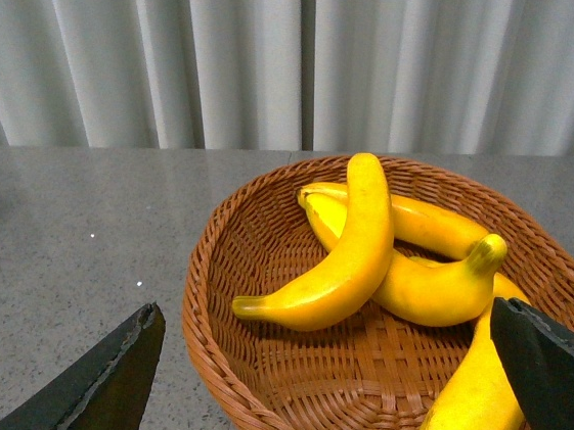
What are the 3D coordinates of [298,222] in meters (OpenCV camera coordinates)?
(0.011, 0.007, 0.412)

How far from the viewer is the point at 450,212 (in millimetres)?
351

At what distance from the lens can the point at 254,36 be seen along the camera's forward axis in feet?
1.948

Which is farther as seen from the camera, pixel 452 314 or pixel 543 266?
pixel 543 266

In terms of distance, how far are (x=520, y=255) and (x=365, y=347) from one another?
0.138m

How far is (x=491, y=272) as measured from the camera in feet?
0.757

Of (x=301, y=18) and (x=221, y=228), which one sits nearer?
(x=221, y=228)

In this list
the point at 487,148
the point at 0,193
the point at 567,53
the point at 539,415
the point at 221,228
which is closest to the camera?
the point at 539,415

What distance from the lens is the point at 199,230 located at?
16.85 inches

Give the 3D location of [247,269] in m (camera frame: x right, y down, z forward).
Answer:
(-0.032, 0.044, 0.329)

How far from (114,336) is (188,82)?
60.1cm

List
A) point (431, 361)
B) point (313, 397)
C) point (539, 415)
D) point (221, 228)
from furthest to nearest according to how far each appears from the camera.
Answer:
point (221, 228) > point (431, 361) > point (313, 397) > point (539, 415)

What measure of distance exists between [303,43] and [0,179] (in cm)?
46.2

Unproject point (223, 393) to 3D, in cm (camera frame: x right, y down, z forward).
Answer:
(-2.8, 7.9, 17.7)

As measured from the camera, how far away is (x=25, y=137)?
0.667 meters

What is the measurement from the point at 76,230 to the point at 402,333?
1.131 feet

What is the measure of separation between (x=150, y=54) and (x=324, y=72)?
0.823ft

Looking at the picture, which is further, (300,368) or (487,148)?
(487,148)

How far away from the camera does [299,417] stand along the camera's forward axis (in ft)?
0.768

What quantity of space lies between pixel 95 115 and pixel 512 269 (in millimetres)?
609

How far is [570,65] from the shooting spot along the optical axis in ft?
1.847

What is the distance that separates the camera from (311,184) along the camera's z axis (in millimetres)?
404

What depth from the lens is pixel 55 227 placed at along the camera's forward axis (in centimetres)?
43.7
